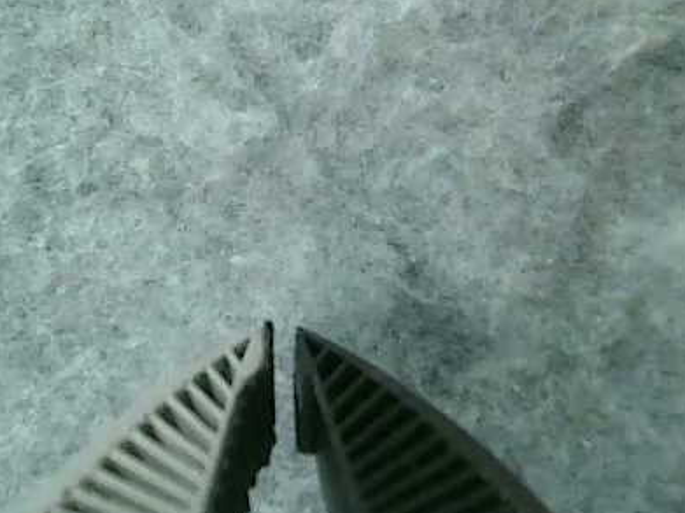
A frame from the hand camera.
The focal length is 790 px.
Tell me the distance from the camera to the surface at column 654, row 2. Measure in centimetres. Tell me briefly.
15.0 cm.
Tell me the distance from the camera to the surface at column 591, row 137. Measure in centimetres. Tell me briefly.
14.6 cm.
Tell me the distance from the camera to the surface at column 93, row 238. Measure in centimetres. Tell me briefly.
15.4 cm.
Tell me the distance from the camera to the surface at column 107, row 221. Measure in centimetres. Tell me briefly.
15.4 cm.
